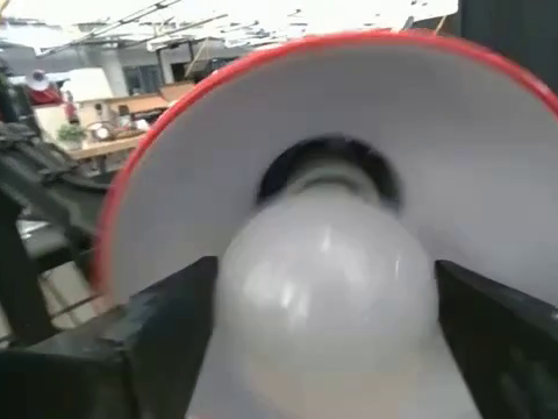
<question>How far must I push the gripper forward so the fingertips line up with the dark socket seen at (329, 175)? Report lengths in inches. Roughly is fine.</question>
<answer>1 inch</answer>
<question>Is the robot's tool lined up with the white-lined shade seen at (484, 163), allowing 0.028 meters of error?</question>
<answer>no</answer>
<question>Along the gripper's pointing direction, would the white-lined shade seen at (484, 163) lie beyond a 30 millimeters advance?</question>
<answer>no</answer>
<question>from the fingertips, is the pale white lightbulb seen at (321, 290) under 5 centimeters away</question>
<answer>yes</answer>
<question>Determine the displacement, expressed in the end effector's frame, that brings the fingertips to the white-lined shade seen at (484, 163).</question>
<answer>0.048 meters right, 0.029 meters up, 0.017 meters forward</answer>
